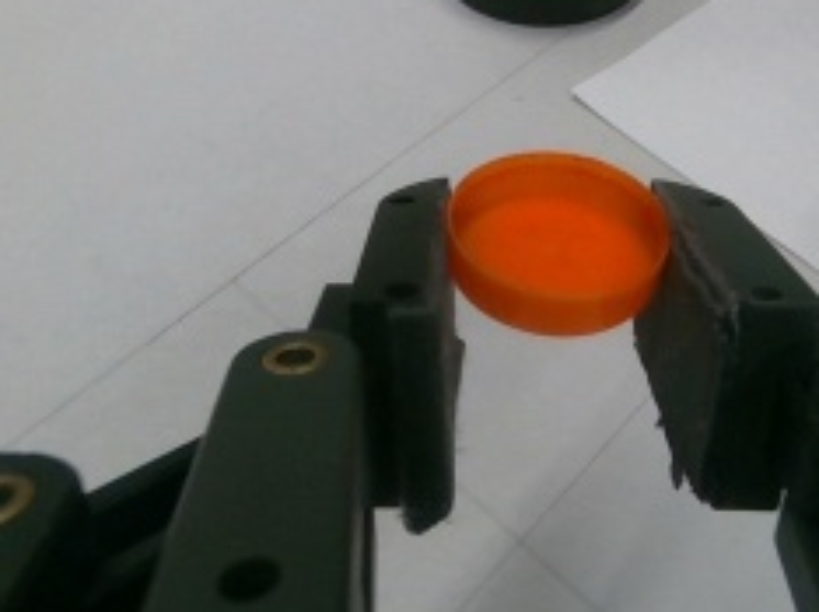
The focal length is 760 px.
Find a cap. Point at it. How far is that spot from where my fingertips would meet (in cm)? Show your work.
Where the fingertips would meet: at (530, 285), depth ≈ 10.8 cm
Cap: at (558, 243), depth ≈ 8.6 cm
Forward = object depth − fingertip depth = 8.6 − 10.8 = -2.2 cm
Right of the fingertips ≈ 0.2 cm
Down from the fingertips ≈ -0.4 cm
Total distance = √(forward² + right² + down²) = √((-2.2)² + 0.2² + (-0.4)²) = 2.2 cm
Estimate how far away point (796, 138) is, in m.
0.210
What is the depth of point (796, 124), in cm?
21.3
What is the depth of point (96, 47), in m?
0.227
